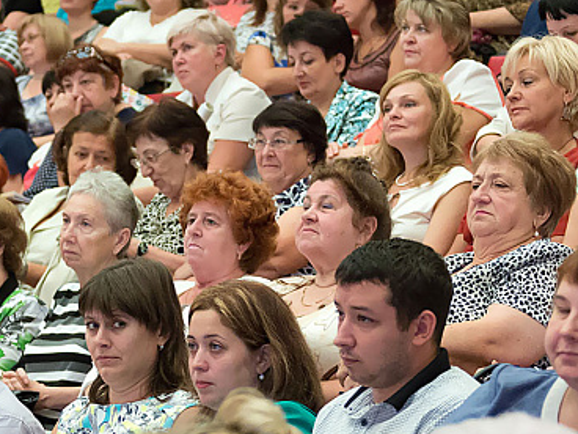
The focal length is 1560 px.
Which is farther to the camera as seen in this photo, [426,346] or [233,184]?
[233,184]

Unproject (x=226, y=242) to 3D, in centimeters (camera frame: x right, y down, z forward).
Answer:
(-16, 7, 403)

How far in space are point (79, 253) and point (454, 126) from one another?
1.11 meters

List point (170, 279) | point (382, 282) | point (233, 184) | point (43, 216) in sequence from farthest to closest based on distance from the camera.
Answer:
1. point (43, 216)
2. point (233, 184)
3. point (170, 279)
4. point (382, 282)

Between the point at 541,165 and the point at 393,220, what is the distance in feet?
2.45

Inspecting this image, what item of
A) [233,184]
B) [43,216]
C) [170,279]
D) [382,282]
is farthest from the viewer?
[43,216]

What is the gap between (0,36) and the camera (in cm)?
766

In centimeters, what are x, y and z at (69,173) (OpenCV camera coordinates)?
(-73, -15, 520)

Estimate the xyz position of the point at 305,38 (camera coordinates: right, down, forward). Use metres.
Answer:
(0.05, -0.60, 5.32)

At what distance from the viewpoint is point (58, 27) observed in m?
7.11

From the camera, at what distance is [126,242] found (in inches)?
175

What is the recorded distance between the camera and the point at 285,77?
5.90 m

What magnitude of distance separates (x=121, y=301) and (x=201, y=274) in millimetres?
834

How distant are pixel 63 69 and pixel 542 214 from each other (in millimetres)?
2812

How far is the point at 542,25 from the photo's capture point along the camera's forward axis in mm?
5545

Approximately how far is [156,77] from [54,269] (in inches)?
104

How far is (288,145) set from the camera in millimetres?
4617

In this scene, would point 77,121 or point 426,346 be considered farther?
point 77,121

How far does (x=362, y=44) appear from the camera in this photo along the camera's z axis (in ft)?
19.4

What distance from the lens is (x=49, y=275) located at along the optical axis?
15.4 ft

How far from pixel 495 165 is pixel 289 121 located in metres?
1.11

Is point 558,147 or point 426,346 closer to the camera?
point 426,346

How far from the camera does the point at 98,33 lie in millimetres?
7778
